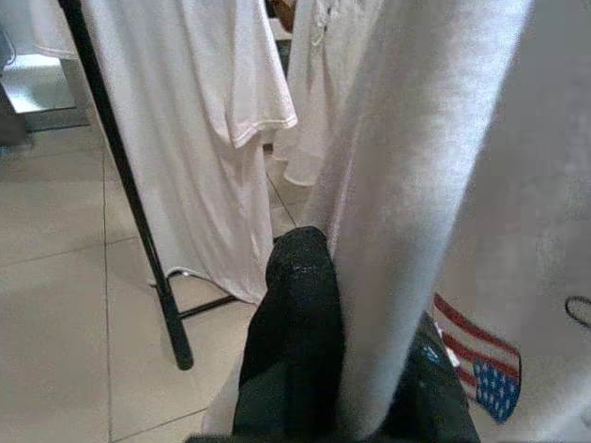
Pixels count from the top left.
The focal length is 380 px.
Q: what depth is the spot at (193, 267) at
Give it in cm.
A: The spot at (193, 267) sits about 99 cm away.
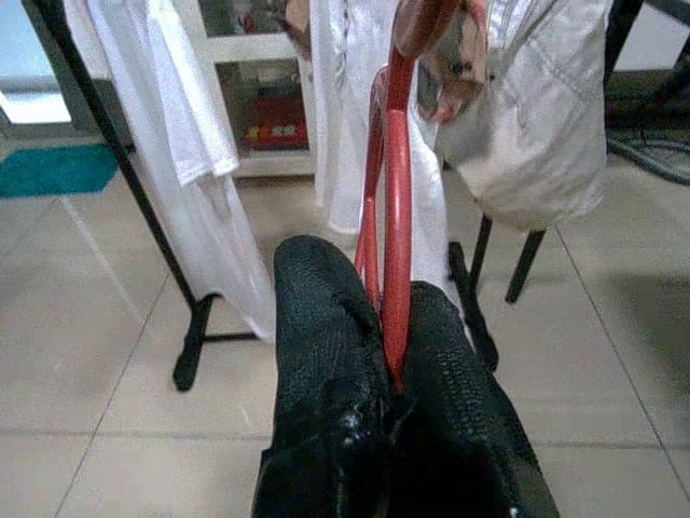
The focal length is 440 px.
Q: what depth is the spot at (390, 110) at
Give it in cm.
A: The spot at (390, 110) sits about 8 cm away.
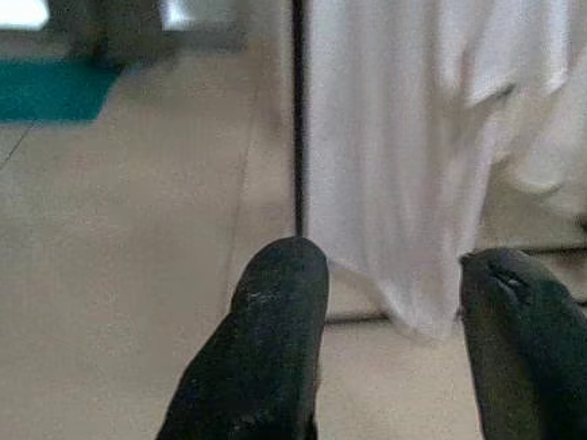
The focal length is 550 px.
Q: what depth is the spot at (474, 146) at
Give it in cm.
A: The spot at (474, 146) sits about 68 cm away.
